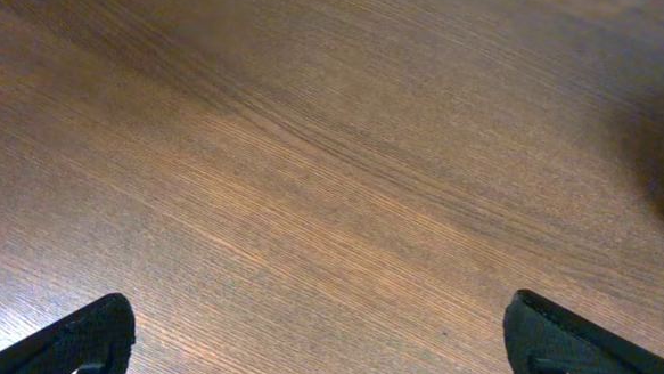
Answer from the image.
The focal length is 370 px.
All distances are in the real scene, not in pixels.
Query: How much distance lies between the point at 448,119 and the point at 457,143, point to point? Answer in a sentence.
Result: They're about 2.5 centimetres apart.
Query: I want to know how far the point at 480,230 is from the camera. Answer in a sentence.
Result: The camera is 31.1 centimetres from the point at 480,230.
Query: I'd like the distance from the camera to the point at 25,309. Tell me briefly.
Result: Roughly 26.5 centimetres.
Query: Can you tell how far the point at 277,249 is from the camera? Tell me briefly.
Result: Estimated at 29.3 centimetres.
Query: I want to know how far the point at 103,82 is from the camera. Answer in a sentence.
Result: The camera is 32.8 centimetres from the point at 103,82.
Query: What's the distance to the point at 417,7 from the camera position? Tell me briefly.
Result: Somewhere near 38.3 centimetres.
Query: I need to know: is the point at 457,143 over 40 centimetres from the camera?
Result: no
